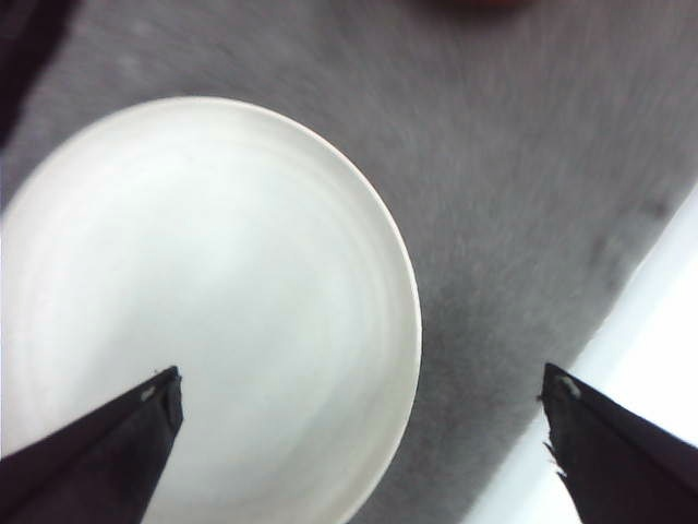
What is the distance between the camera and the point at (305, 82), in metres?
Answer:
0.237 metres.
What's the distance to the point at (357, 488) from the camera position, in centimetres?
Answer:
19.9 centimetres.
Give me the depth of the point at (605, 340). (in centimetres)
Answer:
20.7 centimetres.
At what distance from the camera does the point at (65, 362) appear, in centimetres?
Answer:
23.9 centimetres.
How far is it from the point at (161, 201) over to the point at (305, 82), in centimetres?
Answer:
9.0 centimetres.
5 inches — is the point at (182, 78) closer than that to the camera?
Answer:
No.
